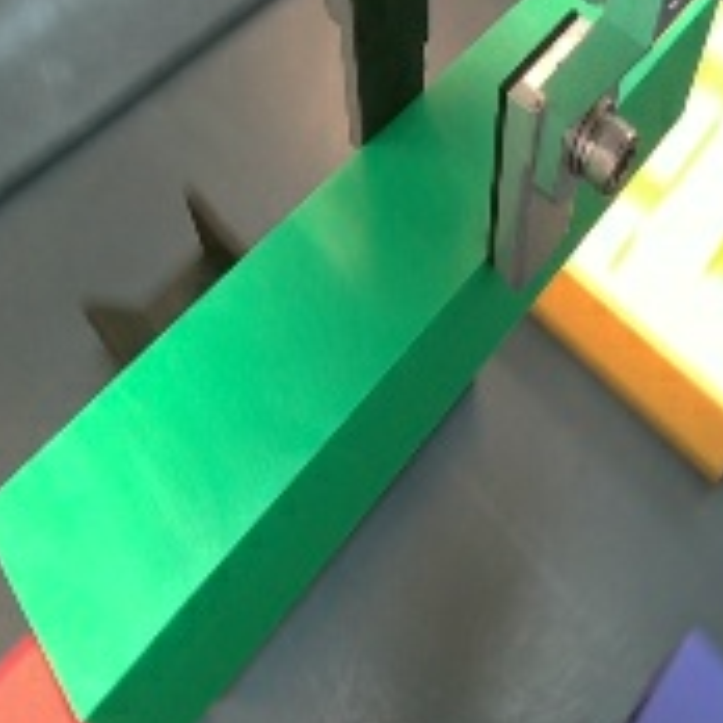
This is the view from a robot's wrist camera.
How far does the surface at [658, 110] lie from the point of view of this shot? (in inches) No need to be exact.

7

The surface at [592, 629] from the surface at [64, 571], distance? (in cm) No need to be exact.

29

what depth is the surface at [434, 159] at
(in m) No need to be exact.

0.15

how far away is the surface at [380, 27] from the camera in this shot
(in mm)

144

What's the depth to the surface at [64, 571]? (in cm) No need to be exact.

11

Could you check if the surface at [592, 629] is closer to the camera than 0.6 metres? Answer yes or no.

Yes

